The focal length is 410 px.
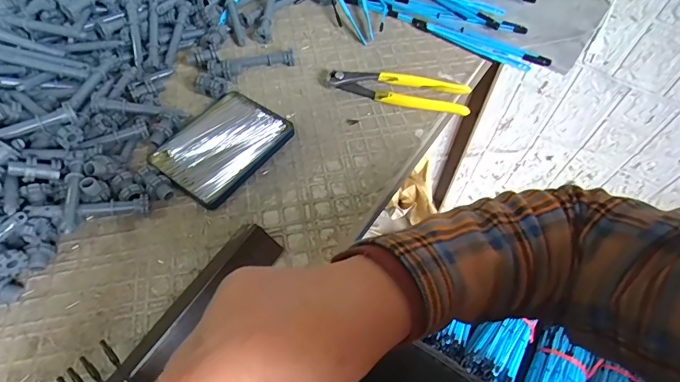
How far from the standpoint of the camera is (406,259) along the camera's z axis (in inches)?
8.58

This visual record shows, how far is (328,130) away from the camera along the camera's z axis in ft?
1.49

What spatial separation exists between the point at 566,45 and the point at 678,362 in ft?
1.46

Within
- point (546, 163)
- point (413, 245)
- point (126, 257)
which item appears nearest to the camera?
point (413, 245)

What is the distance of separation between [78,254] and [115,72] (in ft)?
0.71

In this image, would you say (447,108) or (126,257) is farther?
(447,108)

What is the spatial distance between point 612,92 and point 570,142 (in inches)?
5.26

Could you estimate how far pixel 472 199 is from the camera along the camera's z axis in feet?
3.54

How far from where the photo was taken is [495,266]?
0.784 feet

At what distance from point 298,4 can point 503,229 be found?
46.5cm

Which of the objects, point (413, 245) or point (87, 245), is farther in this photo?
point (87, 245)

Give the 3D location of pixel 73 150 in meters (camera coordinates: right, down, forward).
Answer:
(-0.253, -0.038, 0.389)

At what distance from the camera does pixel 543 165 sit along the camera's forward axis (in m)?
0.87

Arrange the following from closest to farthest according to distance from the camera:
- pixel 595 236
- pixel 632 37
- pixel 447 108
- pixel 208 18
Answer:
1. pixel 595 236
2. pixel 447 108
3. pixel 208 18
4. pixel 632 37

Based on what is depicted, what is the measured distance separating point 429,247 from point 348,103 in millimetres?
288

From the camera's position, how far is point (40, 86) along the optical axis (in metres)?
0.43

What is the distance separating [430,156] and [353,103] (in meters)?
0.61

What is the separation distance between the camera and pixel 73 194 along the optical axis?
35.8 centimetres

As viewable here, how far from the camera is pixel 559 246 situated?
0.26m

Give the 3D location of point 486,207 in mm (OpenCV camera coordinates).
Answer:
(97, 11, 271)

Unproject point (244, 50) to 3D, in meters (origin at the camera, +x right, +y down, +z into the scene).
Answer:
(-0.123, -0.180, 0.527)

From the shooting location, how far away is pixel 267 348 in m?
0.17

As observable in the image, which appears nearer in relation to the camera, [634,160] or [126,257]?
[126,257]
